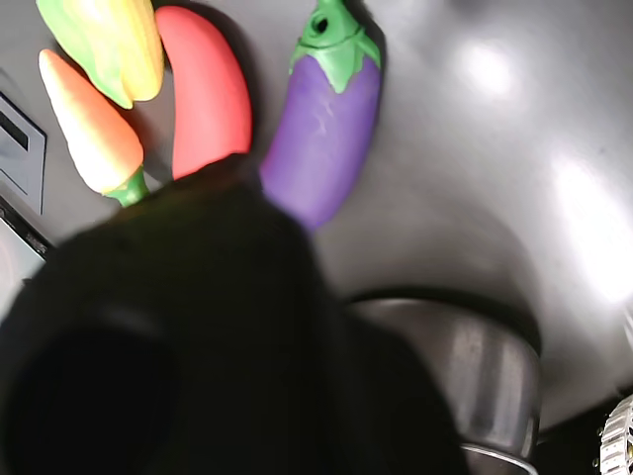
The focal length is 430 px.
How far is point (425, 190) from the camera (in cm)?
21.4
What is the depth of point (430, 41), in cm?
15.6
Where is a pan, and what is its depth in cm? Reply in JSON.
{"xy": [479, 370], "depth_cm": 22.0}
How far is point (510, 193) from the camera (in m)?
0.194
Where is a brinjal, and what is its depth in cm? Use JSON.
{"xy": [322, 138], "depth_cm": 17.4}
